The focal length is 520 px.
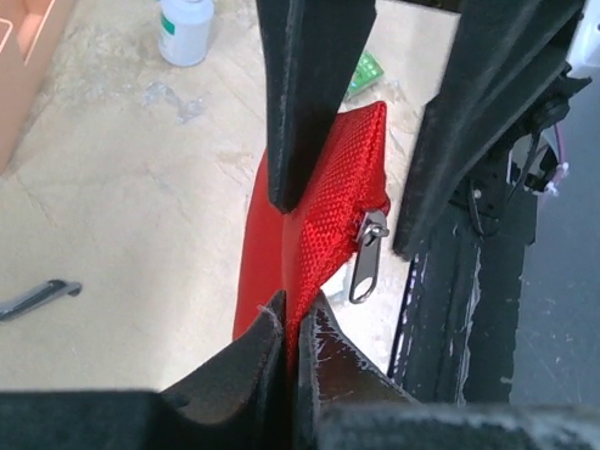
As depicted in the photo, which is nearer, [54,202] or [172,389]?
[172,389]

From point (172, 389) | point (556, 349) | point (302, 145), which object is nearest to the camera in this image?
point (172, 389)

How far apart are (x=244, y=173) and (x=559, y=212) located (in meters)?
0.346

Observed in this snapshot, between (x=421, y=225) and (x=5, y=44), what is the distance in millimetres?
367

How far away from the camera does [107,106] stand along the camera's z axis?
1.565 ft

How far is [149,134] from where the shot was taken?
1.563 ft

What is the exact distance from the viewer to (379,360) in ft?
1.463

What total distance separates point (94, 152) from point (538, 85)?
397 millimetres

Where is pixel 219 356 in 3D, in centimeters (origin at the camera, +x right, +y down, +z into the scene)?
(-1.5, 2.4, 9.9)

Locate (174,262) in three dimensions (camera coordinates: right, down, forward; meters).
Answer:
(-0.102, 0.030, 0.436)

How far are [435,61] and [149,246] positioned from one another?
1.306 ft

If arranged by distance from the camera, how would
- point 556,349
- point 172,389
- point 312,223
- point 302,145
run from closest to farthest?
1. point 172,389
2. point 312,223
3. point 302,145
4. point 556,349

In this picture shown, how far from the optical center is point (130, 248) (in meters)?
0.431

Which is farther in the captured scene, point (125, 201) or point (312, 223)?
point (125, 201)

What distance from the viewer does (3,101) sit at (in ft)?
1.302

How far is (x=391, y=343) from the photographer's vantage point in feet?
1.495

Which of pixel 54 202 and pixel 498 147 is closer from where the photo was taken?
pixel 54 202

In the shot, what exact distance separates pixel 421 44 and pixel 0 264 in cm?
49.6

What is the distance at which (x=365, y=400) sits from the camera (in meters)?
0.077

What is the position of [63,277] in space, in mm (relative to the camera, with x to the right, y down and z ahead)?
(-180, 40, 409)

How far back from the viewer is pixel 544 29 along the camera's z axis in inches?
4.89

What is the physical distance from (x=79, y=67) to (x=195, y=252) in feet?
0.678

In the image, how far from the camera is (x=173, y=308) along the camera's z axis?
421mm
